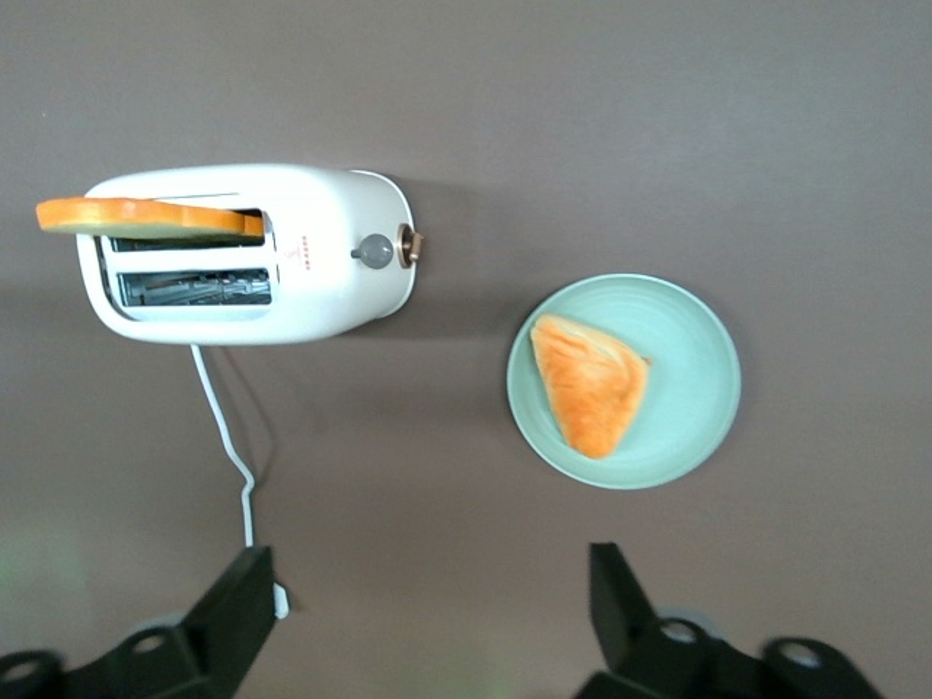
(1) How far are the fingers' ends from the pale green plate located at 701,421 in centimeters?
Solution: 40.7 cm
(2) Hand frame: the toaster button located at 374,249's up/down offset from the tool axis in centimeters?
Solution: up 9.2 cm
(3) How far forward, along the gripper's axis, is the triangular pastry located at 590,385 from the tips of the jaws in centimeters?
Solution: 32.5 cm
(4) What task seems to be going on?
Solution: The gripper seems to be moving bread between the toaster and the plate.
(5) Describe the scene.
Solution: A white toaster with a bread slice in one of its slots sits on a plain grey-brown surface, with its cord running toward the bottom of the photo. To its right, a golden triangular piece of bread or pastry rests on a pale green plate. Two black gripper fingers reach in from the bottom edge.
(6) What lateral and vertical jog brings the TCP onto the line toward the cream-white toaster located at 324,299 in centimeters?
Solution: left 9.5 cm and up 5.8 cm
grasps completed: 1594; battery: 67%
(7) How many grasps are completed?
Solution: 1594 grasps have been completed.
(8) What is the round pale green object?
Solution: A plate.
